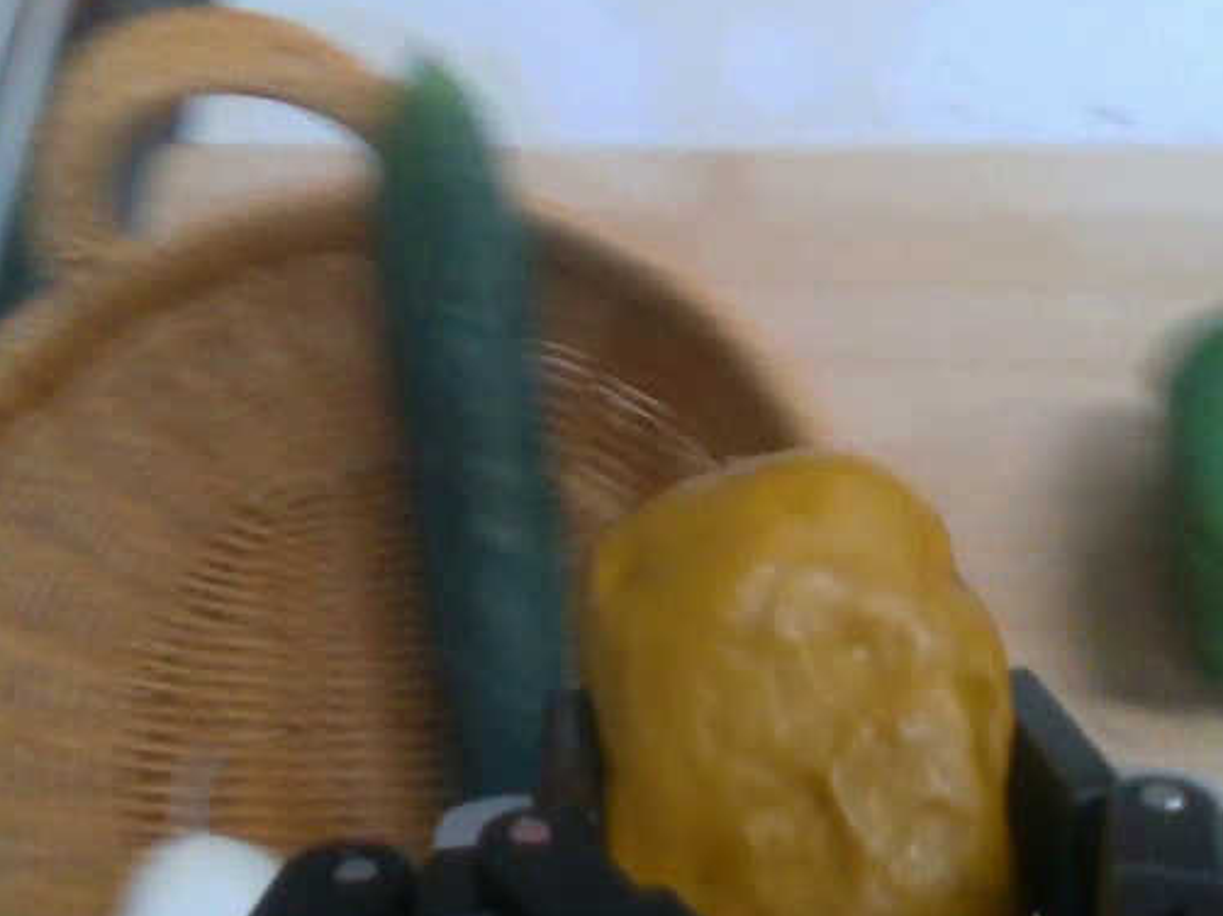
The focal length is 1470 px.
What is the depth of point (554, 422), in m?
0.403
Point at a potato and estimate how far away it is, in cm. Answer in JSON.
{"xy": [802, 712], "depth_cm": 15.6}
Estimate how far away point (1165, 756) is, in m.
0.353
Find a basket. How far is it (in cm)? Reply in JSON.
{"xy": [59, 585], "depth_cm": 41.8}
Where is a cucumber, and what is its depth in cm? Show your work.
Pixel: (468, 442)
Endpoints: (406, 434), (543, 417)
Span in pixels = √((543 - 406)² + (434 - 417)²) = 138 px
Actual span ≈ 3.5 cm
Depth = focal length · actual span / span in pixels = 1470 · 3.5 / 138 = 37.3 cm
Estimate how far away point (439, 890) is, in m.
0.135
